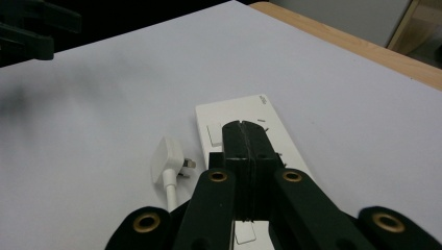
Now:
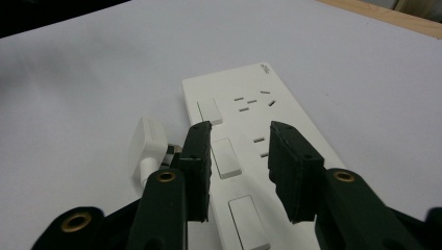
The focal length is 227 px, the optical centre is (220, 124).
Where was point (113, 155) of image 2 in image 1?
[138, 164]
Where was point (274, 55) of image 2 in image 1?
[272, 85]
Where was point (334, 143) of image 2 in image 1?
[314, 164]
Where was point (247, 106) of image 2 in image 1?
hidden
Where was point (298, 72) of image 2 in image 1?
[291, 101]
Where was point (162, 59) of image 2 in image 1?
[177, 84]
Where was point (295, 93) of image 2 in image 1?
[287, 120]
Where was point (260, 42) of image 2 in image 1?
[261, 72]
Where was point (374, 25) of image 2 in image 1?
[360, 62]
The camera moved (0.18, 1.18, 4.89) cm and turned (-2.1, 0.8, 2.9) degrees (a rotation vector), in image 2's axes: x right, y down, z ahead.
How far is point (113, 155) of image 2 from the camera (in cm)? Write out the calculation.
Match in image 1: (138, 164)
Lens distortion: small
Corrected for the turn = (138, 164) rotated by (2.1, -0.8, -2.9) degrees = (137, 160)
Disparity in x = 137 - 113 = 24 px
Pixels from centre = 137 - 220 = -83 px
Depth = (focal length · move right - pixels from centre · move ahead) / disparity = (227 · 0.18 - (-83) · 4.89) / 24 = (40.86 - (-405.87)) / 24 = 446.73 / 24 = 18.6 cm
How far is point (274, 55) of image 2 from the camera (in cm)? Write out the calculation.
Match in image 1: (272, 85)
Lens distortion: small
Corrected for the turn = (272, 85) rotated by (2.1, -0.8, -2.9) degrees = (267, 74)
Disparity in y = 74 - 55 = 19 px
Pixels from centre = 74 - 124 = -50 px
Depth = (focal length · move down - pixels from centre · move ahead) / disparity = (227 · 1.18 - (-50) · 4.89) / 19 = (267.86 - (-244.5)) / 19 = 512.36 / 19 = 27.0 cm
